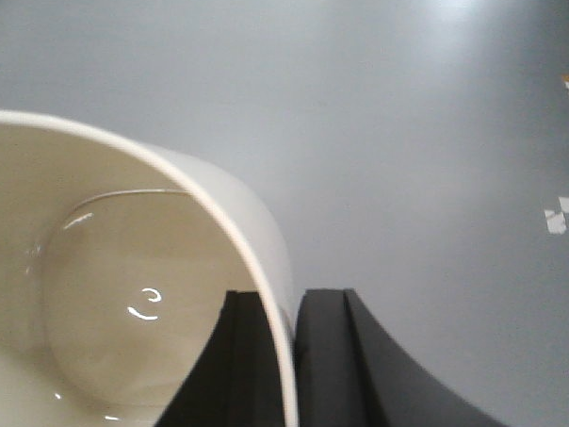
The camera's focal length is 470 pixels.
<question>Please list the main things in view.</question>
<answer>White round container, dark gripper fingers, grey surface</answer>
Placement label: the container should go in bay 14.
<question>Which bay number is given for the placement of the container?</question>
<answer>The container should go in bay 14.</answer>
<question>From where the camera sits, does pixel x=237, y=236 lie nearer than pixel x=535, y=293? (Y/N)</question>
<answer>Y</answer>
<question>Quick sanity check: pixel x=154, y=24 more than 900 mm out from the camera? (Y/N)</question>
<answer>Y</answer>
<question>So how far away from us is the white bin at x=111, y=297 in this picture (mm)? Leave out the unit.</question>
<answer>167</answer>
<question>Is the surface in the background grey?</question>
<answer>Yes, the surface in the background is grey.</answer>
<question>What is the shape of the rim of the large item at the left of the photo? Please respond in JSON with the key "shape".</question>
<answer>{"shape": "round"}</answer>
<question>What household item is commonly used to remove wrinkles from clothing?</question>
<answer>A clothes iron</answer>
